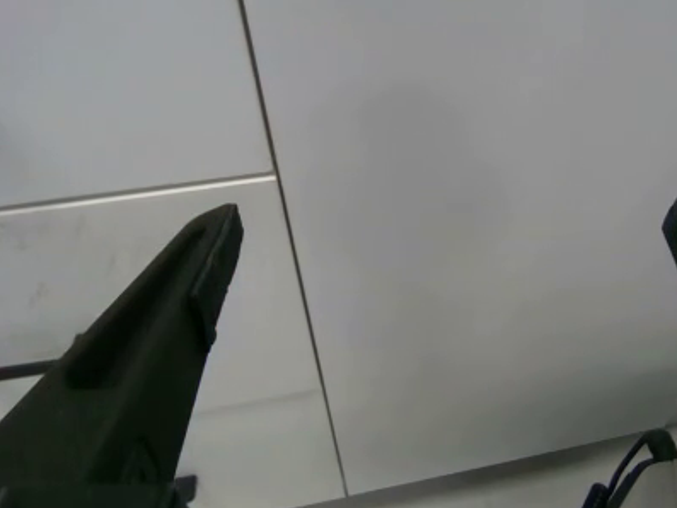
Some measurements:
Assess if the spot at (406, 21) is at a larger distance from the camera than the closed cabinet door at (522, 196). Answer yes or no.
No.

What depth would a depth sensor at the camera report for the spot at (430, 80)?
About 28.8 cm.

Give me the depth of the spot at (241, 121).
About 29.7 cm.

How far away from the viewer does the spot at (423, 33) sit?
About 27.1 cm.

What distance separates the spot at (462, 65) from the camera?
About 28.3 cm.

